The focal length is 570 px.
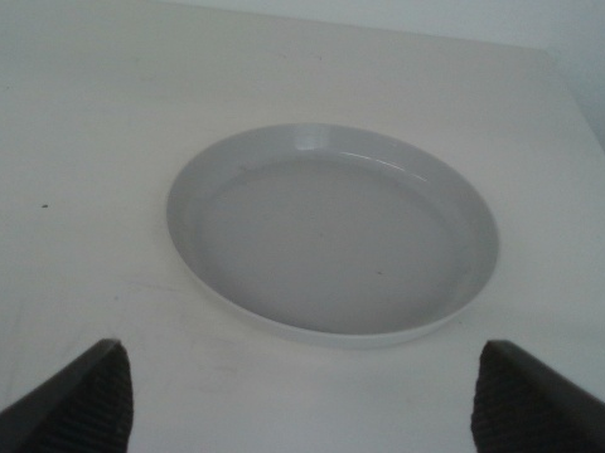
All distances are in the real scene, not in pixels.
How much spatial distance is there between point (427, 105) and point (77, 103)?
27.3 centimetres

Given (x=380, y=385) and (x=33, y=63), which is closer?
(x=380, y=385)

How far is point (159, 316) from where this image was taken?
269 millimetres

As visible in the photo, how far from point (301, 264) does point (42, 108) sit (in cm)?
23.8

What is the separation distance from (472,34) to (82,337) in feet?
1.617

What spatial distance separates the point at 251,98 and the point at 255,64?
64mm

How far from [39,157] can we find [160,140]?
79 mm

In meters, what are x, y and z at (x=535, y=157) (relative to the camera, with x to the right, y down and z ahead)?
(0.165, -0.049, 0.419)

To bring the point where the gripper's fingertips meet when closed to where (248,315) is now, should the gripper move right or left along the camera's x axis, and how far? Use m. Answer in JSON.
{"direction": "left", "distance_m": 0.025}

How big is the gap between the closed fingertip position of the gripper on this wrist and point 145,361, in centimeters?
14.9

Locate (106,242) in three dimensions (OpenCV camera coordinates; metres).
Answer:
(-0.107, 0.009, 0.305)

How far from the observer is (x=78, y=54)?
0.479m

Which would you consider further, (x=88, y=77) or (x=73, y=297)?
(x=88, y=77)

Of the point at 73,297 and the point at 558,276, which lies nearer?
the point at 73,297

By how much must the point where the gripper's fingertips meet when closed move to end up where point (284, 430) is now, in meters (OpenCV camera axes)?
(-0.008, 0.050, 0.110)

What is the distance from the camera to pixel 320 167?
0.378 m

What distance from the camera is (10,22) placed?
0.515 meters

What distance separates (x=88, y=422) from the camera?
0.092 metres

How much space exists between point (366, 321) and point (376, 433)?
0.195 feet

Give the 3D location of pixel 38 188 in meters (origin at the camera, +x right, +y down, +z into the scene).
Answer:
(-0.159, -0.023, 0.336)

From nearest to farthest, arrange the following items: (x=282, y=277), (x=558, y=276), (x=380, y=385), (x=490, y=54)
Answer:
(x=380, y=385)
(x=282, y=277)
(x=558, y=276)
(x=490, y=54)

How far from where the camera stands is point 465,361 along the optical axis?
10.52 inches

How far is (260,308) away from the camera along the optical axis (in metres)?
0.278

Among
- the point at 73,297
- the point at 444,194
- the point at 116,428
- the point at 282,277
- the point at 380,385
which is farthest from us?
the point at 444,194

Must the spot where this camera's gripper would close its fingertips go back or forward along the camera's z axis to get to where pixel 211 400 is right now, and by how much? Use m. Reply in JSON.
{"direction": "forward", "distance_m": 0.118}

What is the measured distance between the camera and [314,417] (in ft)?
0.773

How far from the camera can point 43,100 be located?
415 mm
